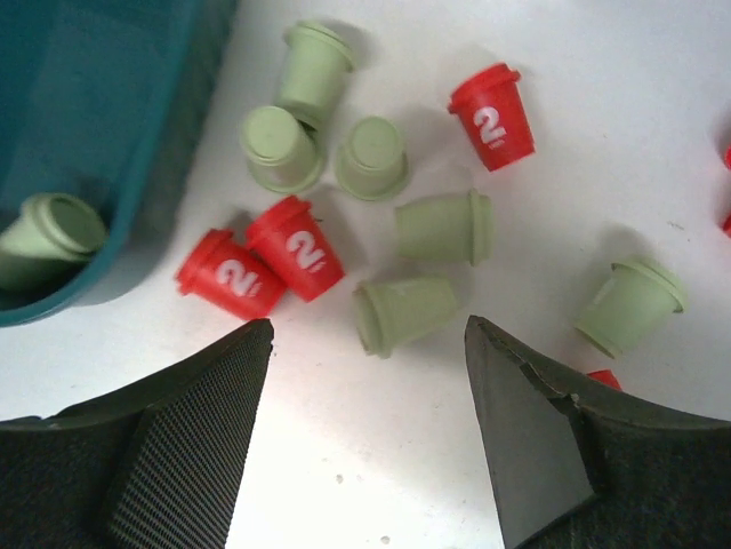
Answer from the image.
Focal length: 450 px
| the dark teal storage basket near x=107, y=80 left/right of gripper | left |
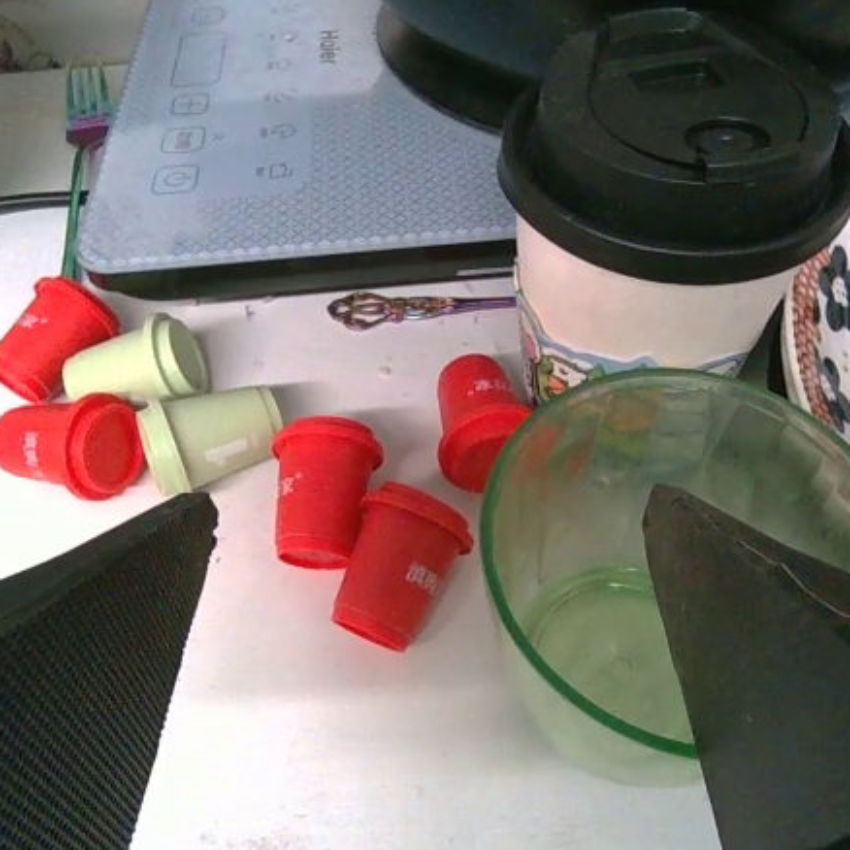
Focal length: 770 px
| the fork near x=88, y=99 left/right of gripper | left |
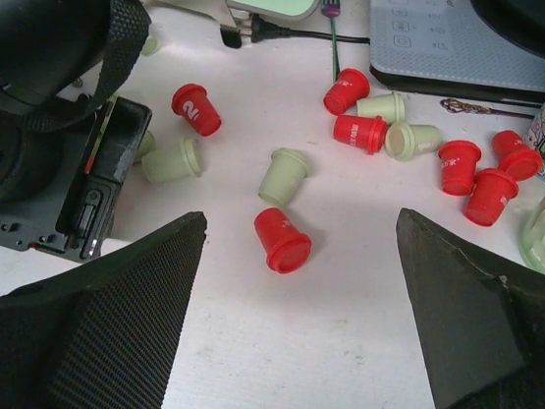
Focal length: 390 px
| the fork left/right of gripper | right |
